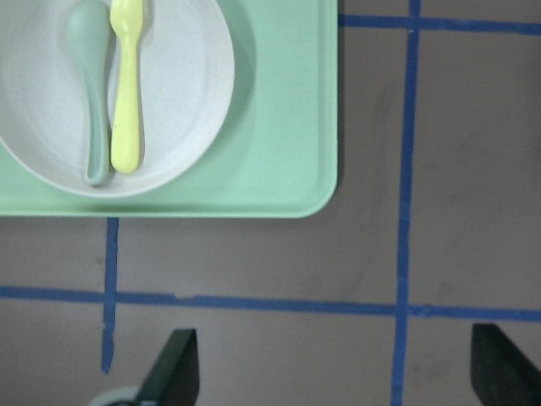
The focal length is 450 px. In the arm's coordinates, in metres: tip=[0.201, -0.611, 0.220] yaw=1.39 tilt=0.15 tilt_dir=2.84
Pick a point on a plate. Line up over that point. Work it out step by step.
Plate: at (190, 66)
Going straight down, the gripper lands at: (310, 254)
Gap right in the picture ≈ -0.096 m
Gap up in the picture ≈ 0.157 m
Picture right, in the arm's axes = (cos(yaw), sin(yaw)) = (cos(1.39), sin(1.39)) = (0.180, 0.984)
Picture up, in the arm's axes = (-sin(yaw), cos(yaw)) = (-0.984, 0.180)
Move = gap right · picture right + gap up · picture up = -0.096 · (0.180, 0.984) + 0.157 · (-0.984, 0.180) = (-0.172, -0.066) m
Goal = tip + move = (0.201, -0.611) + (-0.172, -0.066) = (0.029, -0.677) m
Length of the move = √((-0.172)² + (-0.066)²) = 0.184 m
Already lined up (within 0.02 m)? 0.184 ≥ 0.02, so no
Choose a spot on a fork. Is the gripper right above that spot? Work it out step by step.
Fork: at (128, 87)
Going straight down, the gripper lands at: (310, 254)
Gap right in the picture ≈ -0.144 m
Gap up in the picture ≈ 0.139 m
Picture right, in the arm's axes = (cos(yaw), sin(yaw)) = (cos(1.39), sin(1.39)) = (0.180, 0.984)
Picture up, in the arm's axes = (-sin(yaw), cos(yaw)) = (-0.984, 0.180)
Move = gap right · picture right + gap up · picture up = -0.144 · (0.180, 0.984) + 0.139 · (-0.984, 0.180) = (-0.163, -0.117) m
Goal = tip + move = (0.201, -0.611) + (-0.163, -0.117) = (0.038, -0.728) m
Length of the move = √((-0.163)² + (-0.117)²) = 0.201 m
Lined up (within 0.02 m)? 0.201 ≥ 0.02, so no
